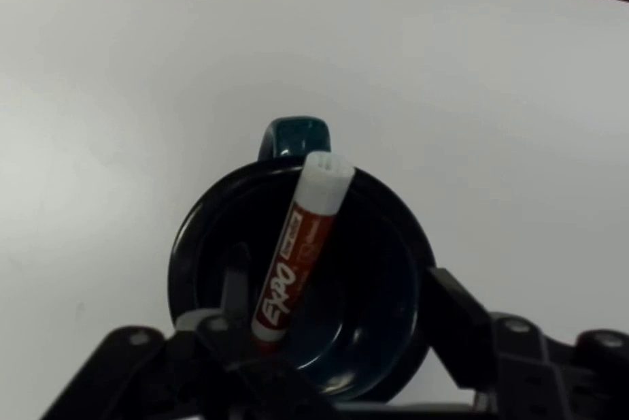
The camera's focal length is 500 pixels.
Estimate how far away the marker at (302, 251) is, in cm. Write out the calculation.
True size ≈ 1.7 cm
Edges: (277, 243), (318, 257)
Apparent size = √((318 - 277)² + (257 - 243)²) = 43 px
Distance from the camera = focal length · true size / apparent size = 500 · 1.7 / 43 = 19.8 cm
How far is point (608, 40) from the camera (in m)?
0.34
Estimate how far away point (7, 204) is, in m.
0.27
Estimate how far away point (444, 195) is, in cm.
30.1
